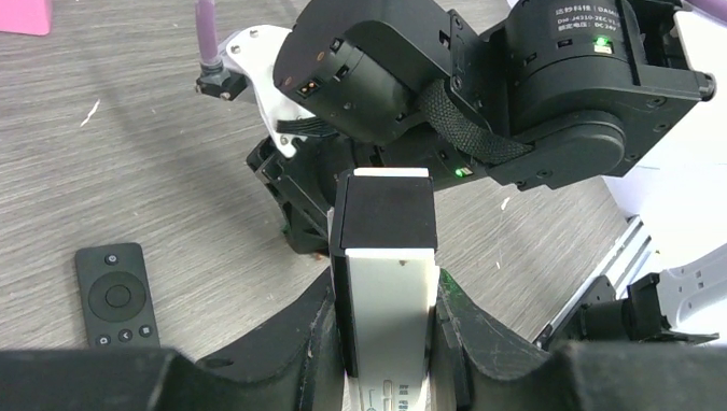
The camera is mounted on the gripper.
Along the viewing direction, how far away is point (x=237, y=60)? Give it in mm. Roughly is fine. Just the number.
263
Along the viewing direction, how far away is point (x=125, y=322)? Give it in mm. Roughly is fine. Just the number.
300
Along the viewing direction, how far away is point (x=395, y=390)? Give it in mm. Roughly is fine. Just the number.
131
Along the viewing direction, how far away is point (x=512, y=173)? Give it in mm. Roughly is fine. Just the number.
209
